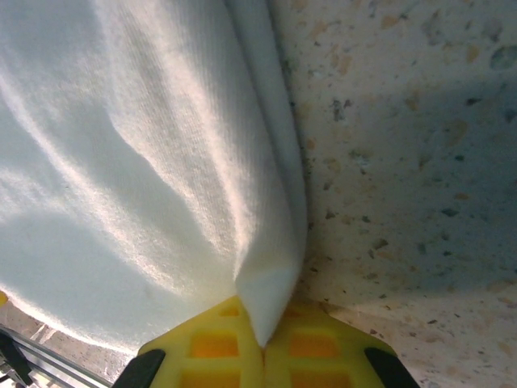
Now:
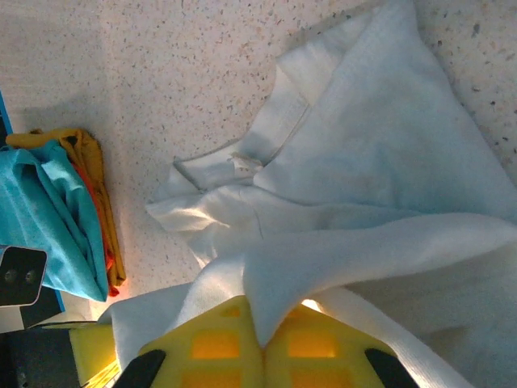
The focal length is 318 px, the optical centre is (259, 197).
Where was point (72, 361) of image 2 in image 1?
out of view
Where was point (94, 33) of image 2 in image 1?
out of view
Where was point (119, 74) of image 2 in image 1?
out of view
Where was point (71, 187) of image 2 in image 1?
out of view
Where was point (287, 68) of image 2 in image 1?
out of view
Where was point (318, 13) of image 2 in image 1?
out of view
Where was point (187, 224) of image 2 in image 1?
out of view
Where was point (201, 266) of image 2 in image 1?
out of view
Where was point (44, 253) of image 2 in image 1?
out of view
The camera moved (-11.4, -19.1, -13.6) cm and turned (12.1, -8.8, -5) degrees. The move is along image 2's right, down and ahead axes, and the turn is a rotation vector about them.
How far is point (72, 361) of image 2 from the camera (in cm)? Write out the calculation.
Same point in image 1: out of view, so can't triangulate
Estimated depth ~ 19.3 cm
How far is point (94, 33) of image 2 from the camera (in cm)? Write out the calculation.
Same point in image 1: out of view, so can't triangulate
Estimated depth ~ 32.3 cm
